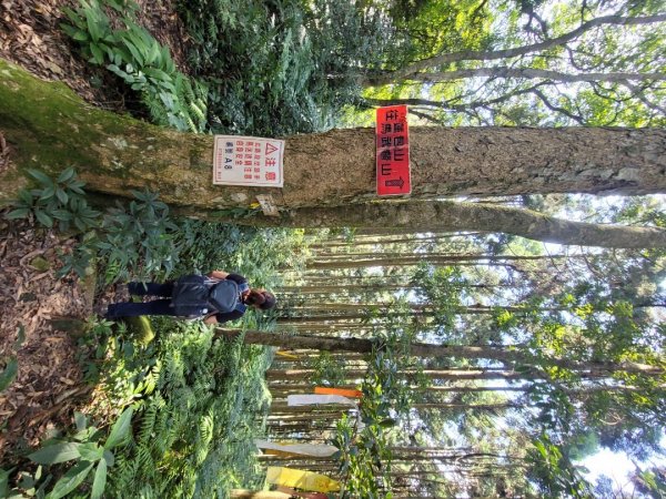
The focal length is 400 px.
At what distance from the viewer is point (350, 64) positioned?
771 centimetres

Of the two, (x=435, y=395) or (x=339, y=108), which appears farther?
(x=435, y=395)

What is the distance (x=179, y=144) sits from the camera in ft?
9.10

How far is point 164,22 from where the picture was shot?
4355 mm

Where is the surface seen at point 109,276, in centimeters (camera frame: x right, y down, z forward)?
(-199, 24, 352)

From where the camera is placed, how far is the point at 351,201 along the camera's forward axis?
299 centimetres

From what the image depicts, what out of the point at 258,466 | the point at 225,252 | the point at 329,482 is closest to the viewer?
the point at 329,482

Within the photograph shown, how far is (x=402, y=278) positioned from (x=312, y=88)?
626 centimetres

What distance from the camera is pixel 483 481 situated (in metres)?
10.6

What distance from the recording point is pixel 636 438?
5.59 metres

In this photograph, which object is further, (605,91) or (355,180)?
(605,91)

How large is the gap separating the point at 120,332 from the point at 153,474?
1653 mm

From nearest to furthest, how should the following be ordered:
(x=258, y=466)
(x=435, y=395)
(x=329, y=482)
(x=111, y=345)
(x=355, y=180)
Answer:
(x=355, y=180), (x=111, y=345), (x=329, y=482), (x=258, y=466), (x=435, y=395)

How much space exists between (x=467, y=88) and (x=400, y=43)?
3639mm

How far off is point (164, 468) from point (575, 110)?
979cm

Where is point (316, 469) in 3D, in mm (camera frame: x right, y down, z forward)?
(-430, 5892, 10570)

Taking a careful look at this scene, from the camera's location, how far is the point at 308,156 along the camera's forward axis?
2.81 meters

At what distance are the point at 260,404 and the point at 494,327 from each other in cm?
466

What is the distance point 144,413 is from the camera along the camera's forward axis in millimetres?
4062

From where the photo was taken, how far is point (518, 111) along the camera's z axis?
9.41m

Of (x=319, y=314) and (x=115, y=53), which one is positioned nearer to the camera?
(x=115, y=53)

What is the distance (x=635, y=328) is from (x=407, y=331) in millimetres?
2705

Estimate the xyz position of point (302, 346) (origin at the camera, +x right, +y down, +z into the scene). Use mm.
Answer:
(-385, 1225, 4984)
